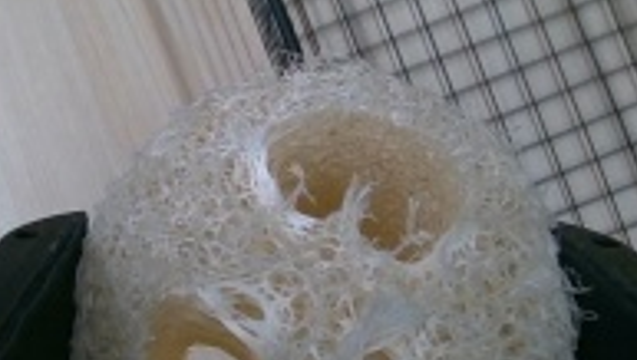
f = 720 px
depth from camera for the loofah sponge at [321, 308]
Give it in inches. That's 3.0in.
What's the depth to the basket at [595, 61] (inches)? The camera is 10.5in from the basket at [595, 61].
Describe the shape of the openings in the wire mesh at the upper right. The openings in the mesh are roughly square.
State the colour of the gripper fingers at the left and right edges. The gripper fingers are black.
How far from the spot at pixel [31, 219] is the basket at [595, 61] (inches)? Just about 8.2in.
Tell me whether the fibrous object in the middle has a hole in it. Yes, it has a hole.
